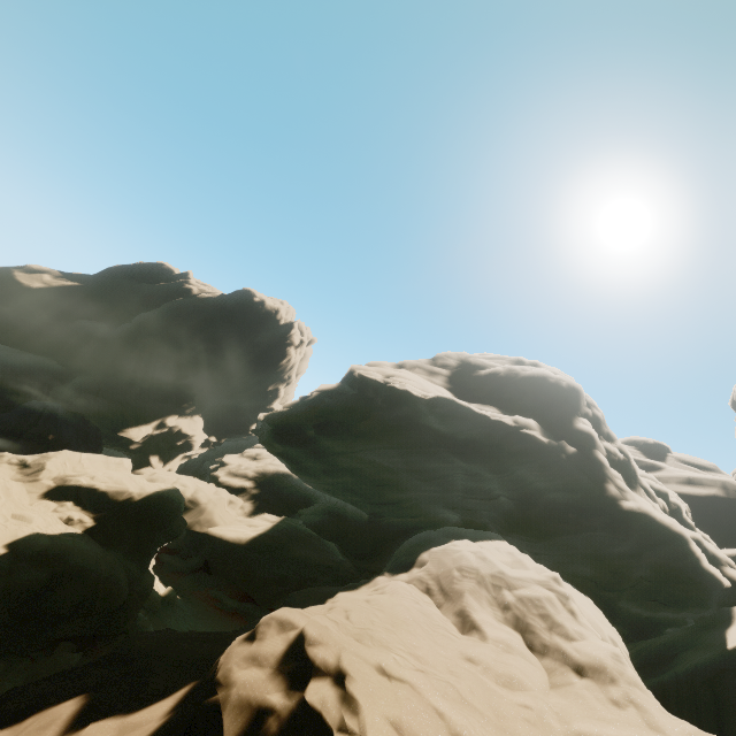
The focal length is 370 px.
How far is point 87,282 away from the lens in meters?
54.7

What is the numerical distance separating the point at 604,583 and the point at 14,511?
34871mm

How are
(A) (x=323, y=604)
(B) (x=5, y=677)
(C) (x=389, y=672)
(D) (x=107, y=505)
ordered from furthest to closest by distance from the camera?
(D) (x=107, y=505) → (B) (x=5, y=677) → (A) (x=323, y=604) → (C) (x=389, y=672)

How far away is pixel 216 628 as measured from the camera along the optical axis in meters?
25.5

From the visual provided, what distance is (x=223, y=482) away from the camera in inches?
1639

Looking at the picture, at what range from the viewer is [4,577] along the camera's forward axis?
529 inches

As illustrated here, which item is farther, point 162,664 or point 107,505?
point 107,505

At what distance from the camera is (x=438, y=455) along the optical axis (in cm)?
2123

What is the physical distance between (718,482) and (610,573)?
122ft

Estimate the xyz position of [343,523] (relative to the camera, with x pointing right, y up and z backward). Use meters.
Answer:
(-1.93, -12.19, -28.78)

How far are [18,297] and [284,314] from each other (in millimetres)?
33109

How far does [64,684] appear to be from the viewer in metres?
7.38

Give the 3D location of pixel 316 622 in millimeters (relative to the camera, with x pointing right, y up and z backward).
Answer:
(-1016, -5059, -7309)

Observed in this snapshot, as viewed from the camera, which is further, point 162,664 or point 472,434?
point 472,434

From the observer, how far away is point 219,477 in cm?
4241

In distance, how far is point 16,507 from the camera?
1714cm

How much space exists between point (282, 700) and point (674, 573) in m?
30.3

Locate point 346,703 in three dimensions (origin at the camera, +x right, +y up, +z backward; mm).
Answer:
(-333, -5245, -5758)

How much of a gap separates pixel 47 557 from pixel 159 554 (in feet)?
66.8

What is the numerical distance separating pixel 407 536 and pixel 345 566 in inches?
239

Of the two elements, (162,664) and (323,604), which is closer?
(162,664)

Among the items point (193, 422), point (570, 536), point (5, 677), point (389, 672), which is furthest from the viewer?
point (193, 422)

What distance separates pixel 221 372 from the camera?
160 feet
